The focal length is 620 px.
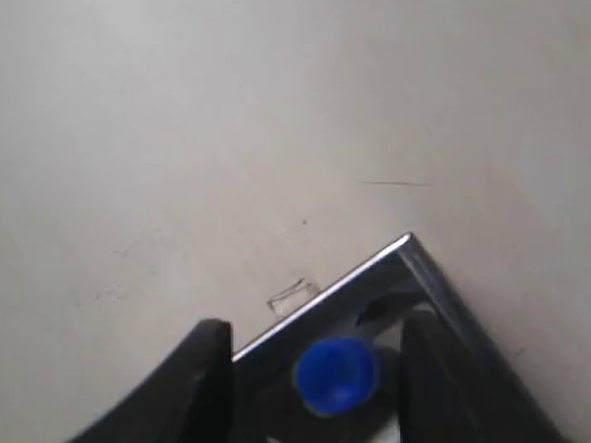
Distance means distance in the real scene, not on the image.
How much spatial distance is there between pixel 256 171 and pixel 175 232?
3.9cm

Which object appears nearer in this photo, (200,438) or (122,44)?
(200,438)

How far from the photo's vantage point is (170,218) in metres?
0.239

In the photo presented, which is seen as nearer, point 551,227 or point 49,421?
point 551,227

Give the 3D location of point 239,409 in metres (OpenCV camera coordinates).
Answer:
(-0.012, 0.041, 0.138)

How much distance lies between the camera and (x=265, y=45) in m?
0.241

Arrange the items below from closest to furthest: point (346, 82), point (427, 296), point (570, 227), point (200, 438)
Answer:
point (200, 438), point (427, 296), point (570, 227), point (346, 82)

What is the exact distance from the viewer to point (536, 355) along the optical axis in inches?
8.28

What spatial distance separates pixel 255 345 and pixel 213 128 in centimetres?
12.2

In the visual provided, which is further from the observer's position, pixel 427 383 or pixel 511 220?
pixel 511 220

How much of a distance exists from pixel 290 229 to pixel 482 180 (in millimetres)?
72

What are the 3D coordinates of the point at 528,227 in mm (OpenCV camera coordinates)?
(82, 2, 215)

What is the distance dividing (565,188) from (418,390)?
141 mm

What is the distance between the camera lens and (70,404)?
23.7 cm

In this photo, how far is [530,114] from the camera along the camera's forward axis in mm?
220

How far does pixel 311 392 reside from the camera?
0.323 ft

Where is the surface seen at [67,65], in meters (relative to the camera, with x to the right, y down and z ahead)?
(-0.093, -0.064, 0.256)

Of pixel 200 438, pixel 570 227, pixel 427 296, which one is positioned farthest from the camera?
pixel 570 227

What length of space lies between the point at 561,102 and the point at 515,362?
0.093 m

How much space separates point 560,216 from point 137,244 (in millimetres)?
155

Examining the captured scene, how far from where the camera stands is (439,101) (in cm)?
22.6

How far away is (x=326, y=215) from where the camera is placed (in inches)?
8.99

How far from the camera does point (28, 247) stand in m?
0.248
